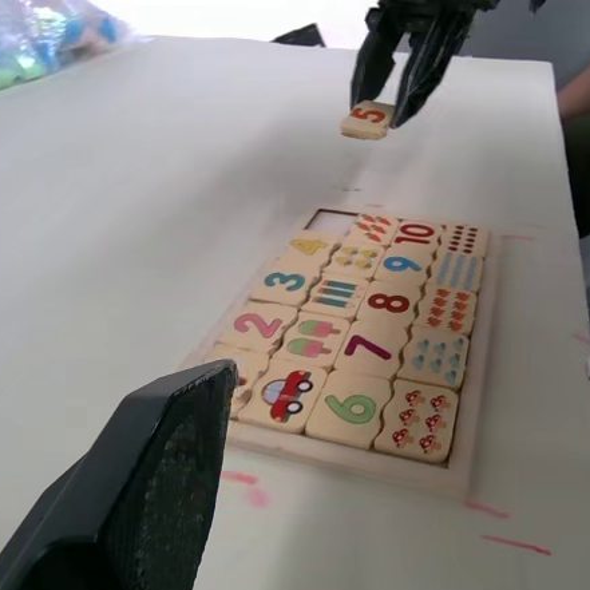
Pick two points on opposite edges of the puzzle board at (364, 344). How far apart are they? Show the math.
Real size ≈ 12.7 cm
Edge pixels: (220, 322), (484, 364)
Size in the image = sqrt((484 - 220)^2 + (364 - 322)^2) = 267 px
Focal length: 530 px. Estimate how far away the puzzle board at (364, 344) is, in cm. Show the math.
Distance from the camera = focal length * real size / size in the image = 530 * 12.7 / 267 = 25.2 cm
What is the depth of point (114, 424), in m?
0.07
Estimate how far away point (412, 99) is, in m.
0.32
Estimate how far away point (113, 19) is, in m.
0.70
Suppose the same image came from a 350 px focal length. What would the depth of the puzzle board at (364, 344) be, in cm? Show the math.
Distance from the camera = focal length * real size / size in the image = 350 * 12.7 / 267 = 16.6 cm
